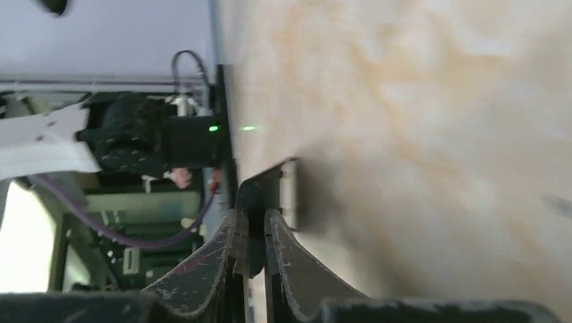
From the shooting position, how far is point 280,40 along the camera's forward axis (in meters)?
0.220

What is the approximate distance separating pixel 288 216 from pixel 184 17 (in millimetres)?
572

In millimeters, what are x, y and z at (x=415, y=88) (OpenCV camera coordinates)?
(30, -17, 94)

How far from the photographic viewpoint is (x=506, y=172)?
0.227 feet

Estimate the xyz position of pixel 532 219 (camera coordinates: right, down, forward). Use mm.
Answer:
(39, 9, 65)

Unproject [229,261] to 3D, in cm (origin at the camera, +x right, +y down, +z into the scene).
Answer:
(-1.6, 2.8, 10.9)

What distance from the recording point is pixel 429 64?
8.9 cm

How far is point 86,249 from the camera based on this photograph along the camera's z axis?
315.4 cm

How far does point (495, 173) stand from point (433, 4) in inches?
1.54

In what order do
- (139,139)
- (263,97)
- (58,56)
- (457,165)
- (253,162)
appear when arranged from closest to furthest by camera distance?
1. (457,165)
2. (263,97)
3. (253,162)
4. (139,139)
5. (58,56)

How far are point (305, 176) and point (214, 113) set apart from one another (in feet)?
1.059

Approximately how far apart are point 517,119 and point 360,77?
0.062m

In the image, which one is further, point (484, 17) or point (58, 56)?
point (58, 56)

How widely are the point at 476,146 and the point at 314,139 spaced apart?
0.097 metres

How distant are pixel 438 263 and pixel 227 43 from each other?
0.414 m

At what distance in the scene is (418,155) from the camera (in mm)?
95

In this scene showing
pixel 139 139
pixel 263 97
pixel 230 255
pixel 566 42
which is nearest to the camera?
pixel 566 42

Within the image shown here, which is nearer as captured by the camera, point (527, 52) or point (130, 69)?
point (527, 52)

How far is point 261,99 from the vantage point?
0.278 metres

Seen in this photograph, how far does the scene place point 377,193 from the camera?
0.116m

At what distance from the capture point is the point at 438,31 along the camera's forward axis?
0.085 m

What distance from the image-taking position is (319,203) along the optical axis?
0.166 m

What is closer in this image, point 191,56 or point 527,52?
point 527,52
